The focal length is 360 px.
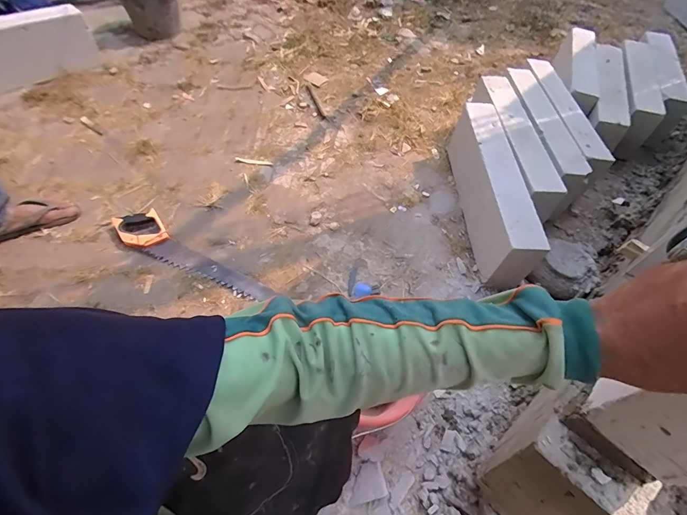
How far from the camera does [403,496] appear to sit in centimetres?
69.7

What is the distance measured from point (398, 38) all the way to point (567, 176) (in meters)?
1.350

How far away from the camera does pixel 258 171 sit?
1.196 metres

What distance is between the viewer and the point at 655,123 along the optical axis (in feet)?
3.960

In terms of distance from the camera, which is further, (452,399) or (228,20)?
(228,20)

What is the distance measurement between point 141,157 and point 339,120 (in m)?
0.738

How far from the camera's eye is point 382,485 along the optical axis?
0.690 m

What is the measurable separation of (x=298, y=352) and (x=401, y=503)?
0.573 meters

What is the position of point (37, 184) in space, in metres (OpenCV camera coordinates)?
(-0.864, -0.208, 1.013)

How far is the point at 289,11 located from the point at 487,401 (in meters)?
2.196

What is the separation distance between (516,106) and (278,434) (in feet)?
4.125

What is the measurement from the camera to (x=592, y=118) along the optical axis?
1226mm

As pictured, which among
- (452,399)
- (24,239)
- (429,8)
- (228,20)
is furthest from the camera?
(429,8)

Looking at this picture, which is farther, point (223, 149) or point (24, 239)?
point (223, 149)

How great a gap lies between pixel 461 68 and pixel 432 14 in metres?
0.666

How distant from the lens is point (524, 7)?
2210 millimetres

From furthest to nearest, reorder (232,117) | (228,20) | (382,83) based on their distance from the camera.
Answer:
(228,20), (382,83), (232,117)

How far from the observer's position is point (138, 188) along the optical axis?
1064 mm

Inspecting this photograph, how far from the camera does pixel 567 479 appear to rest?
408mm

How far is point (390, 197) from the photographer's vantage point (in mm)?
1184

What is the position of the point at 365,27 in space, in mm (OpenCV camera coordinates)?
(127, -1313, 2043)

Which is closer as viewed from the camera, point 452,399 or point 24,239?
point 452,399

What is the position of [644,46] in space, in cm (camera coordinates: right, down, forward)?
(126.3, -88.6, 150.2)
